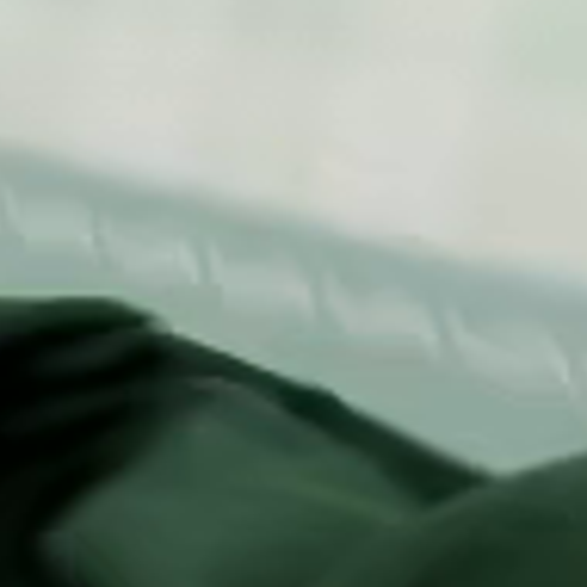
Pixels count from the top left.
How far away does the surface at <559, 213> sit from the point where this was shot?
Roughly 35.9 cm.

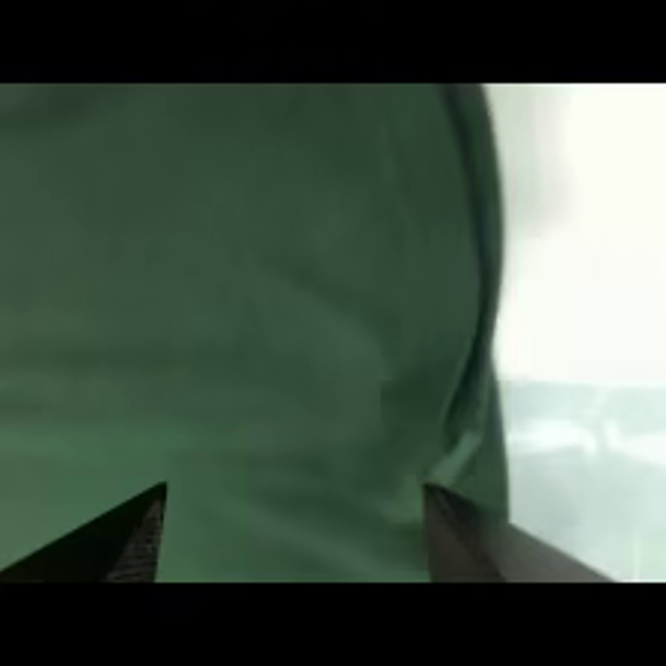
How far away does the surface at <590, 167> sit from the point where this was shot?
Roughly 15.9 cm.

